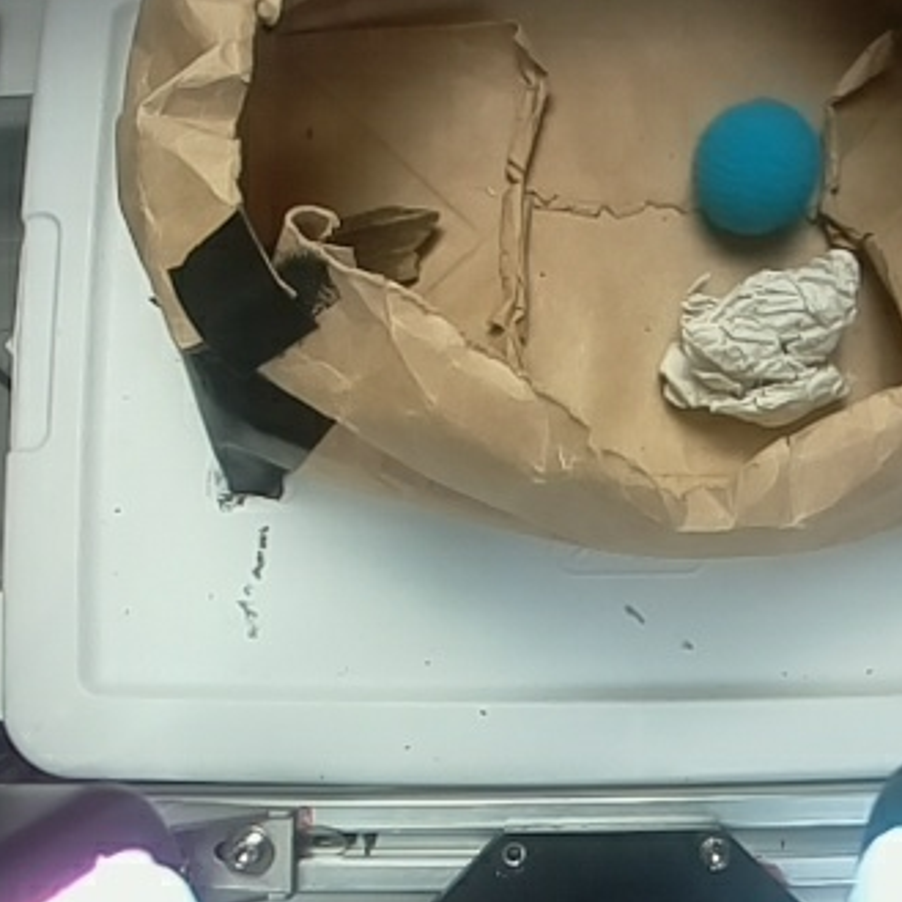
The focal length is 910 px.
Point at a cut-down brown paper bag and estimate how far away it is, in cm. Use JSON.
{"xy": [478, 418], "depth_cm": 17.3}
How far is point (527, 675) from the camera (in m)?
0.284
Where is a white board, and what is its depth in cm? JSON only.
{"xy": [618, 653], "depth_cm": 28.4}
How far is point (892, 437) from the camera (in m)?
0.182
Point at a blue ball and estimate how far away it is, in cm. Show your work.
Pixel: (758, 165)
Edge pixels: (758, 100), (758, 239)
Apparent size = 239 - 100 = 139 px
Real size ~ 4.2 cm
Distance = focal length * real size / apparent size = 910 * 4.2 / 139 = 27.5 cm
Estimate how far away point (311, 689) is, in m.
0.285
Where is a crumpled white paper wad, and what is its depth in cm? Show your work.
Pixel: (763, 338)
Edge pixels: (677, 325), (841, 342)
Apparent size = sqrt((841 - 677)**2 + (342 - 325)**2) = 165 px
Real size ~ 4.9 cm
Distance = focal length * real size / apparent size = 910 * 4.9 / 165 = 27.0 cm
